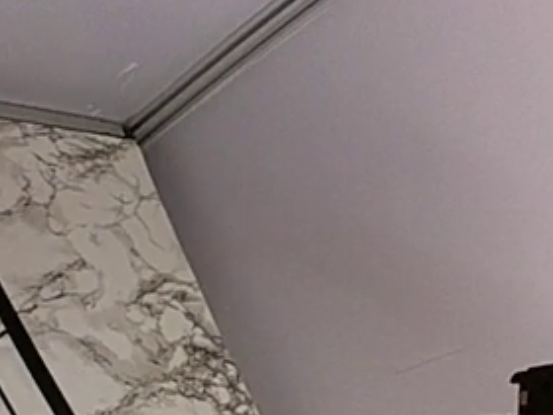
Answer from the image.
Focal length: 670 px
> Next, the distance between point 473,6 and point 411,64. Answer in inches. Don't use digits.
four inches
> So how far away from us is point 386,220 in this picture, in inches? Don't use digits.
thirty inches
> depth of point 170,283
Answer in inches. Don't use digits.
thirty-one inches
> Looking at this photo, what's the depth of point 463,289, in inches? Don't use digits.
twenty-eight inches
